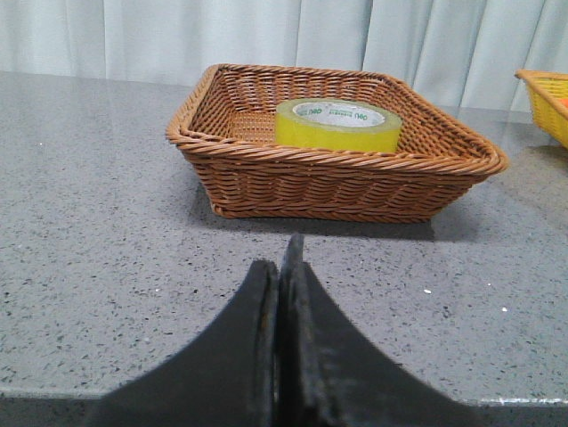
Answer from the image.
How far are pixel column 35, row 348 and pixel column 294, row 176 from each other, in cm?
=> 17.2 cm
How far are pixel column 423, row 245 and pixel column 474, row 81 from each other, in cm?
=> 56.8 cm
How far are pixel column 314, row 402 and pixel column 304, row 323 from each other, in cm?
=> 2.2 cm
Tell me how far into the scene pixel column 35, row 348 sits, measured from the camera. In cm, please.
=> Depth: 20.5 cm.
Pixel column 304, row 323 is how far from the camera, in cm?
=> Its depth is about 8.4 cm.
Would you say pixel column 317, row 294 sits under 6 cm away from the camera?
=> no
